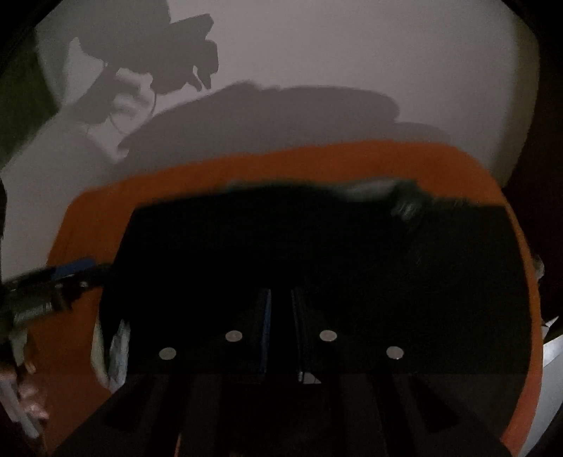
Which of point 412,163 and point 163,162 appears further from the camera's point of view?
point 163,162

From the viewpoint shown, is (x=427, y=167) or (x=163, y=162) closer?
(x=427, y=167)

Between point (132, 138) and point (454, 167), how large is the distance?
0.943m

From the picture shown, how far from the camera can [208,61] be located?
378mm

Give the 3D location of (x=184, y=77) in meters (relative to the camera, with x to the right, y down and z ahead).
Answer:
(-0.249, -0.413, 0.409)

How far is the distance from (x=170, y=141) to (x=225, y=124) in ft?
0.673

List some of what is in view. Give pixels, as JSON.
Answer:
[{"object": "black garment", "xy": [316, 252]}]

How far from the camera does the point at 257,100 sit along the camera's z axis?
1.542 ft

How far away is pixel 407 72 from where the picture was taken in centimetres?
33.3

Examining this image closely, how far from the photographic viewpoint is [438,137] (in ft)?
1.478

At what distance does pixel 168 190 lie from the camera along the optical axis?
474mm

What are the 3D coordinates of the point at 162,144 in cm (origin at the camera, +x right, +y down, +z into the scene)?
(-39.1, -30.2, 59.0)

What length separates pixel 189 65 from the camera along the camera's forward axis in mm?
383

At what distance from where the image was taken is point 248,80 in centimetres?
42.4

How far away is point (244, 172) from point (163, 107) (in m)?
0.352

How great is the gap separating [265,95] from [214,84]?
0.136 m

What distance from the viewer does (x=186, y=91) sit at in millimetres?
446
